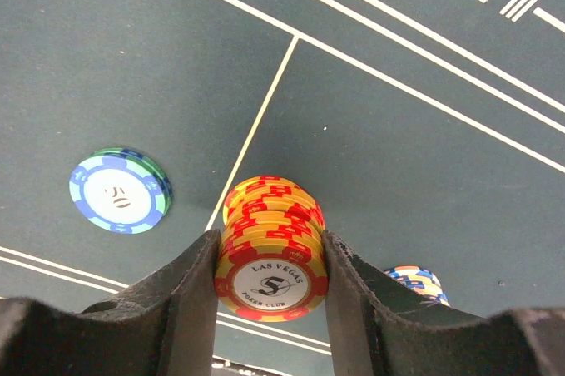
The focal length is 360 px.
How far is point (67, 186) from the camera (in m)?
0.158
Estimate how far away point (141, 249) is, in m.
0.178
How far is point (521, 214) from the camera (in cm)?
16.4
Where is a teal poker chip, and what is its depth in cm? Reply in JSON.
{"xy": [117, 195], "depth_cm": 15.1}
